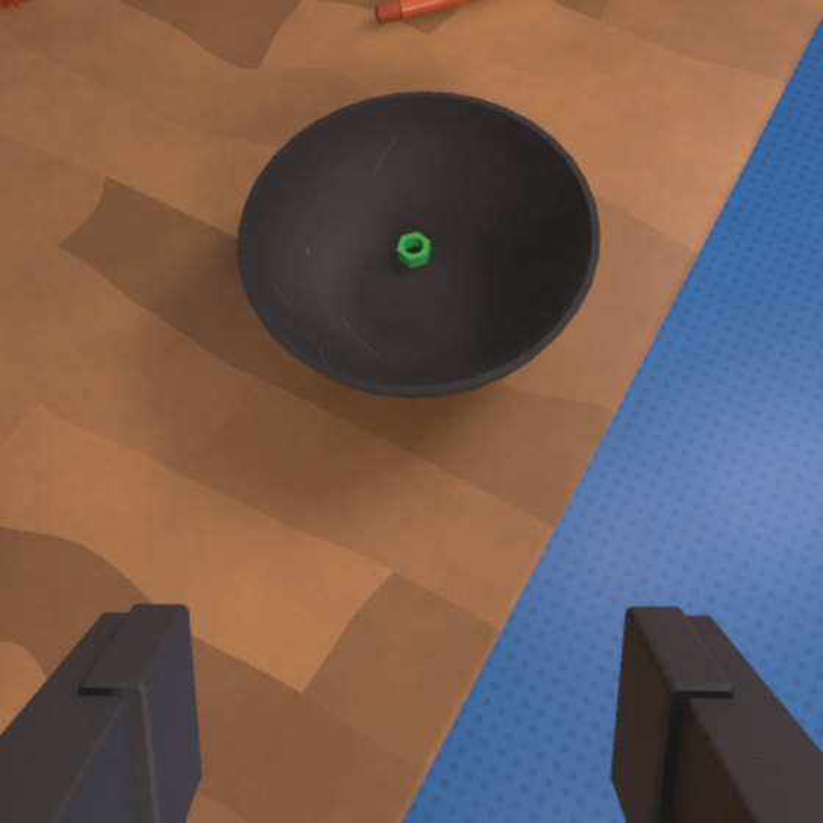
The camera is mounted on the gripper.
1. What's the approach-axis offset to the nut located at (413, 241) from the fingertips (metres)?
Approximately 0.258 m.
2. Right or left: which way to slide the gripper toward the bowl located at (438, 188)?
Right.
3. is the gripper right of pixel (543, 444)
No.
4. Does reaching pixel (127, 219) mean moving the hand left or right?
Left.
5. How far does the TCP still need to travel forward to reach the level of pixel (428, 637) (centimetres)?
Approximately 16.0 cm.
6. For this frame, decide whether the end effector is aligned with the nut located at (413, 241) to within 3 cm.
No.
